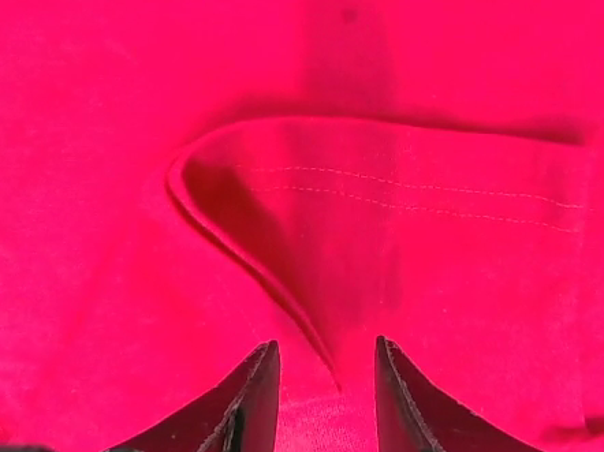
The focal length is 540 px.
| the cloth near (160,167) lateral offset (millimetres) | left 43 |
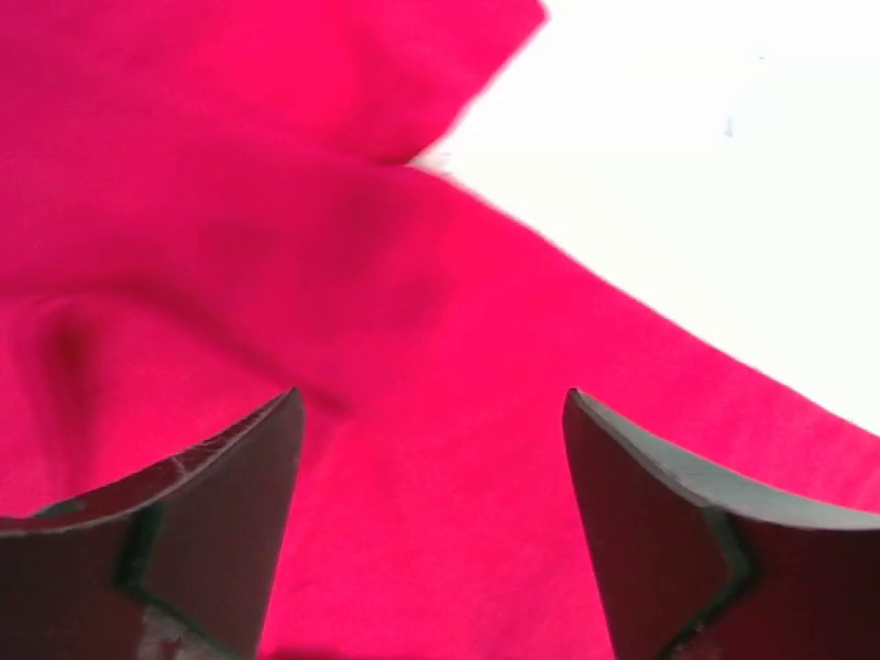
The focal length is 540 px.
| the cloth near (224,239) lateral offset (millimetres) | left 66 |
